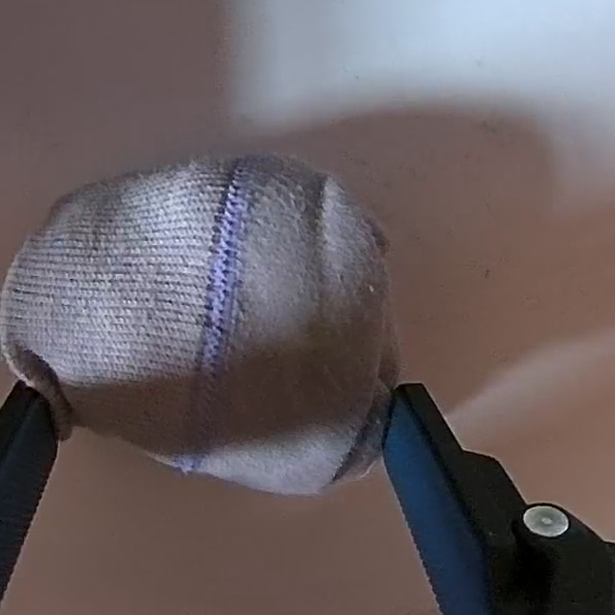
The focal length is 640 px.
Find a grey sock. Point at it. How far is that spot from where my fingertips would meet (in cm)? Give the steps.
Where the fingertips would meet: at (215, 383), depth ≈ 13.1 cm
Grey sock: at (202, 312), depth ≈ 10.5 cm
Ahead = object depth − fingertip depth = 10.5 − 13.1 = -2.6 cm
Right of the fingertips ≈ -0.2 cm
Down from the fingertips ≈ -1.9 cm
Total distance = √(ahead² + right² + down²) = √((-2.6)² + (-0.2)² + (-1.9)²) = 3.2 cm
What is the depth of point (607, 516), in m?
0.141
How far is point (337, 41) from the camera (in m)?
0.134
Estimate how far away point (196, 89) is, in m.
0.132
